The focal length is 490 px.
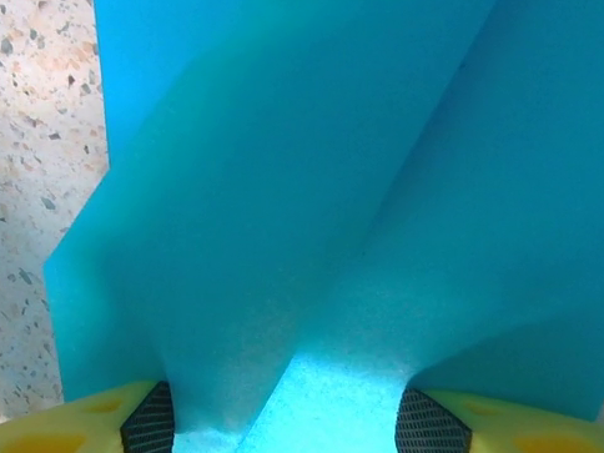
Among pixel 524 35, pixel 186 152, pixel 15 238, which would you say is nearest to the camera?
pixel 524 35

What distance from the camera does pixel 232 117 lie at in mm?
81

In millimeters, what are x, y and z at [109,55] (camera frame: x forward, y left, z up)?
(91, 37, 33)

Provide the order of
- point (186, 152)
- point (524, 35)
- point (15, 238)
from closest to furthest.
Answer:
1. point (524, 35)
2. point (186, 152)
3. point (15, 238)

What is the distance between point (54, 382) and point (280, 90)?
0.114 m

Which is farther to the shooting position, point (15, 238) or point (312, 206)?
point (15, 238)

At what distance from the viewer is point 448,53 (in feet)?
0.223

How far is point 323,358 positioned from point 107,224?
49mm

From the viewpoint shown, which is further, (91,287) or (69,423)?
(91,287)

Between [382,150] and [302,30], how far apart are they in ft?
0.071

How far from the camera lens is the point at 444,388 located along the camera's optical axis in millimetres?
86

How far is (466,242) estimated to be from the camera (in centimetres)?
7.5

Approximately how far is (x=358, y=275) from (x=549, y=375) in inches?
1.32

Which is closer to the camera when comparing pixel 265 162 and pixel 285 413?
pixel 265 162

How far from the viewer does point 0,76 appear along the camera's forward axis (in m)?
0.105

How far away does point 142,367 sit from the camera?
10.3cm

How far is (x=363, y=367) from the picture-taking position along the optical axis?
91 millimetres

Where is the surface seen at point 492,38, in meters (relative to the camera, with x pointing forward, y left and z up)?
(0.065, -0.025, 0.025)

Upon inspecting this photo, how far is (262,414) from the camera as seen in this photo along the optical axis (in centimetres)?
10.6

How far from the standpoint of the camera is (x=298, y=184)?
0.081 meters

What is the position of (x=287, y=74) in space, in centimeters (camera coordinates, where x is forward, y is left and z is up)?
(7.6, 0.2, 2.4)
